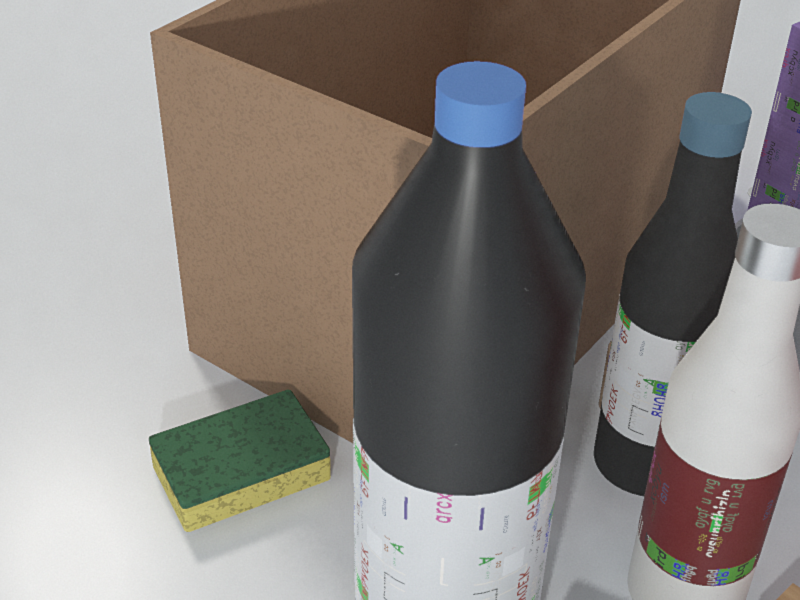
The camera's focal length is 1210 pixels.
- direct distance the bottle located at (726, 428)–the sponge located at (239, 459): 10.6 inches
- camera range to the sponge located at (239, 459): 26.0 inches
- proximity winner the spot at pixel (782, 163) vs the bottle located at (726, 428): The bottle located at (726, 428)
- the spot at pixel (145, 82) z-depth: 40.7 inches
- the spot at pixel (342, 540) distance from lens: 25.6 inches
